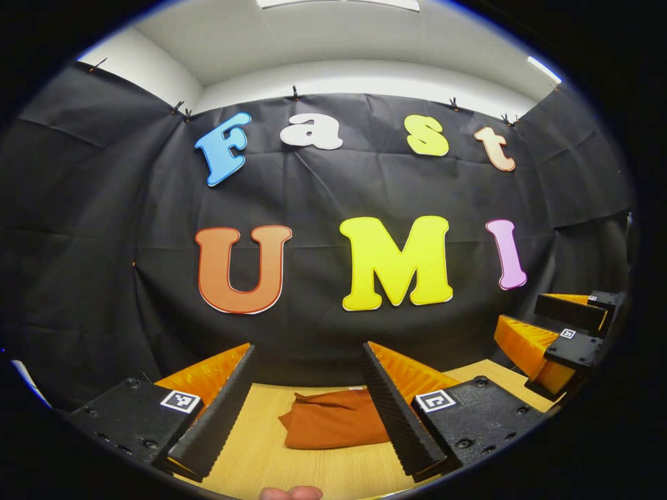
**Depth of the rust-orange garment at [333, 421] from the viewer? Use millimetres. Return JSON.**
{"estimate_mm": 435}

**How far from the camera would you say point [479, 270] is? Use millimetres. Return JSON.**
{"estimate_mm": 638}

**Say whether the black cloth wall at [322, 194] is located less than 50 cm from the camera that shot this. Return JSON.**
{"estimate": false}

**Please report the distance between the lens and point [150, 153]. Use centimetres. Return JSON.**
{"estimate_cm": 58.0}

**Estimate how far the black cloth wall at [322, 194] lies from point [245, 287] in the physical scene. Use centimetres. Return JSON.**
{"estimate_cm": 40.1}

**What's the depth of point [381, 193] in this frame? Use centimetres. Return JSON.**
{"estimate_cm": 68.2}

